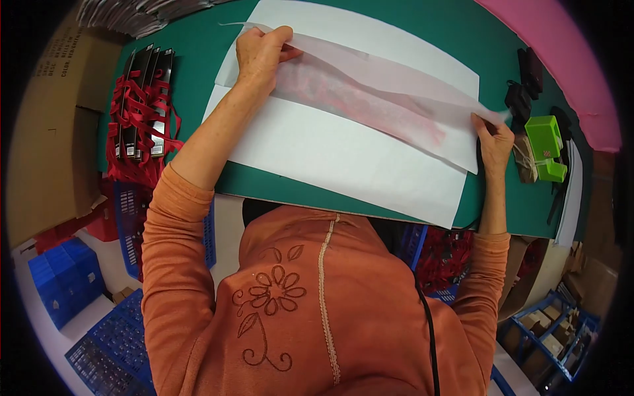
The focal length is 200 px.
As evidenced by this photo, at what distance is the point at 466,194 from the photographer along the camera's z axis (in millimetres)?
294

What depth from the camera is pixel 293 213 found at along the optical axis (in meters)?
0.390

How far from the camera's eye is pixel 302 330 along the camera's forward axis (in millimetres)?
144

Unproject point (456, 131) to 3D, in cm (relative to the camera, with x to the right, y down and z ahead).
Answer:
(23.1, -11.5, 26.9)

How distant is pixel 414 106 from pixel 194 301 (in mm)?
380

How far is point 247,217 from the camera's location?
0.500m

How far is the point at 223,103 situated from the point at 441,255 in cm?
93.0

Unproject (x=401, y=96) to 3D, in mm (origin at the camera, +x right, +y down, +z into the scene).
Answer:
(124, -154, 259)

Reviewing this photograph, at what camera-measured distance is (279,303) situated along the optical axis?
0.541 ft

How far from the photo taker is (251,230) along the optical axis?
1.263ft

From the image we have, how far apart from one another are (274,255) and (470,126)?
372 mm

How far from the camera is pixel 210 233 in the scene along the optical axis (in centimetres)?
108.8

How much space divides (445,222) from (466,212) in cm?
5.4

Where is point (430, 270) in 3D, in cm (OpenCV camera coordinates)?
(49.5, 31.3, 75.5)

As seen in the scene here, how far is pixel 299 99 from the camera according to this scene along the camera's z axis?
0.261 m

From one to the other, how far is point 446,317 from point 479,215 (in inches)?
9.09

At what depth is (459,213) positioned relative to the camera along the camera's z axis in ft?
0.981

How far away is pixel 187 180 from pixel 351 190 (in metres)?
0.217
